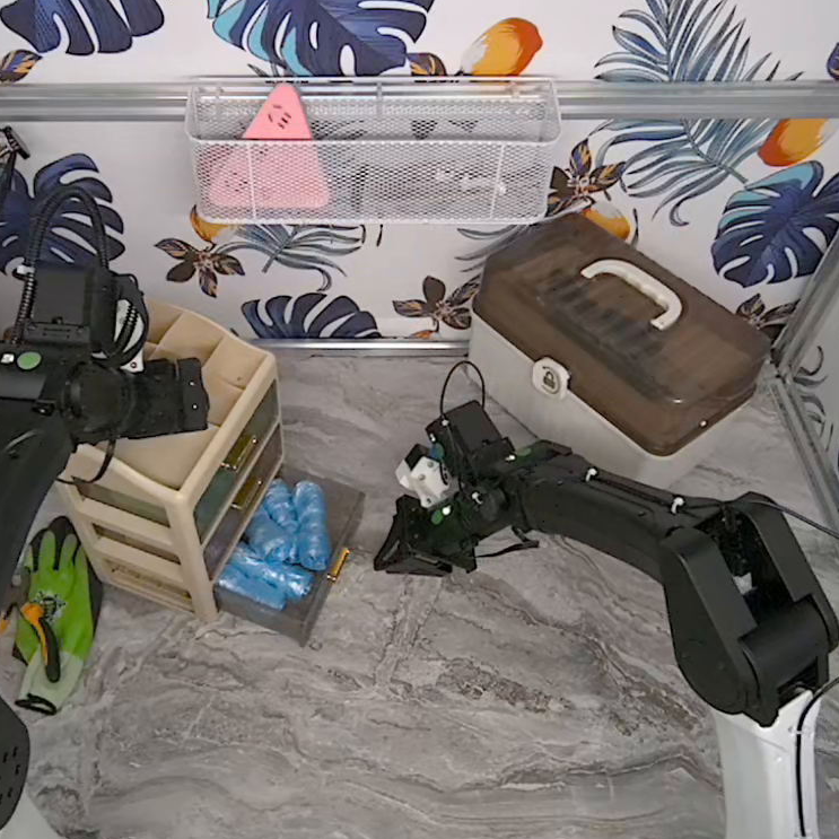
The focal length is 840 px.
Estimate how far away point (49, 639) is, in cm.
92.7
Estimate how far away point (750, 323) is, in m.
1.27
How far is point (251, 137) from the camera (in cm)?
91.6
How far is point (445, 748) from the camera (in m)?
0.88
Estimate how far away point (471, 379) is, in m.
1.19
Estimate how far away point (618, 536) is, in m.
0.64
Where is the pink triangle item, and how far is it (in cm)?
(277, 150), 94.3 cm
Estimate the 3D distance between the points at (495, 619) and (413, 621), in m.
0.09
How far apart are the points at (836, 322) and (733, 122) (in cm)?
35.6
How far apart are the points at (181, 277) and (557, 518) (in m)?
0.70
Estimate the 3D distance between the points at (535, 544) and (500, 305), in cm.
37.2
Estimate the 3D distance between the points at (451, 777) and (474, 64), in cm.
77.1
